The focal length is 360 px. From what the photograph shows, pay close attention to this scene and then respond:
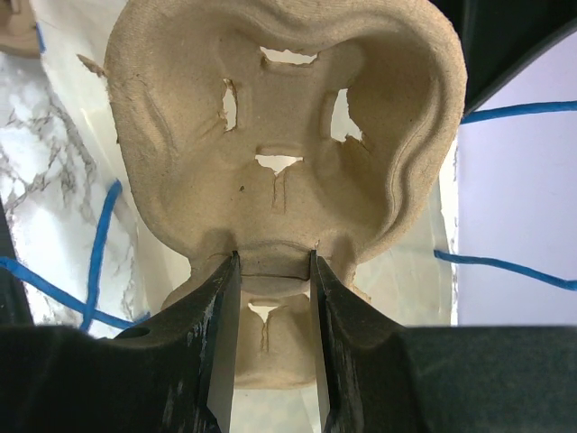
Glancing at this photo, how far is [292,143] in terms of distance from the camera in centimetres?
15.2

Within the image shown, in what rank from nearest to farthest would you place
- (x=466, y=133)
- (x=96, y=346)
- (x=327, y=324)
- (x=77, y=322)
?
(x=96, y=346), (x=327, y=324), (x=77, y=322), (x=466, y=133)

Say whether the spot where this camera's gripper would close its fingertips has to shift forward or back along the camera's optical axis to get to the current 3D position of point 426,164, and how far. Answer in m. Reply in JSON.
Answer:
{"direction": "back", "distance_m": 0.031}

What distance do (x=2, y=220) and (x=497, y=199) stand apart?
726mm

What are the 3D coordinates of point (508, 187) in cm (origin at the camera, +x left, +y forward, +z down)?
(-37.9, 60.9, -5.4)

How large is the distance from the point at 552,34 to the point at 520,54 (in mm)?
11

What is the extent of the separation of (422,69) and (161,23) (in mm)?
74

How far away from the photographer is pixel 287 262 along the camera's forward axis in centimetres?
15.3

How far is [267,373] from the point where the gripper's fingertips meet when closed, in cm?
5.6

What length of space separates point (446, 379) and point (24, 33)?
0.45 metres

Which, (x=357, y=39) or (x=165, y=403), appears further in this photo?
(x=357, y=39)

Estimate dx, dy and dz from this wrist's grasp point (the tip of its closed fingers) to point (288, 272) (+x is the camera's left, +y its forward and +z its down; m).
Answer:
(-0.005, 0.007, 0.004)

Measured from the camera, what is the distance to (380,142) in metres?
0.13

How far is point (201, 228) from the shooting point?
14.3 cm

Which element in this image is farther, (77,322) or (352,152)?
(77,322)

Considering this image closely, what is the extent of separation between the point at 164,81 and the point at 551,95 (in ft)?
2.04

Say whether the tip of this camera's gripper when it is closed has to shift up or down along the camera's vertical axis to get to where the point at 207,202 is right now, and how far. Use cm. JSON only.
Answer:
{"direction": "up", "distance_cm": 2.6}

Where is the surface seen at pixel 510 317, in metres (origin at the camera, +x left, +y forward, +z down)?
(-0.406, 0.647, 0.184)

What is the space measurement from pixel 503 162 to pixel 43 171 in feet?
2.23

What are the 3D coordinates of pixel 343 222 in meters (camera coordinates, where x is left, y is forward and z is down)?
(-0.022, 0.149, 0.002)

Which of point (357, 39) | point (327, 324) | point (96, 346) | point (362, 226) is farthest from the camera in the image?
point (362, 226)

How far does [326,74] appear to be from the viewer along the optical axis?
133 mm

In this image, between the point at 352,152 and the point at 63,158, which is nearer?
the point at 352,152

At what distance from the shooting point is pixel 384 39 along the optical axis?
0.10 metres

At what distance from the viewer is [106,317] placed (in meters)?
0.43

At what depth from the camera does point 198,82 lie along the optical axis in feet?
0.40

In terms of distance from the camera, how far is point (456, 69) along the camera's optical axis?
9.8 cm
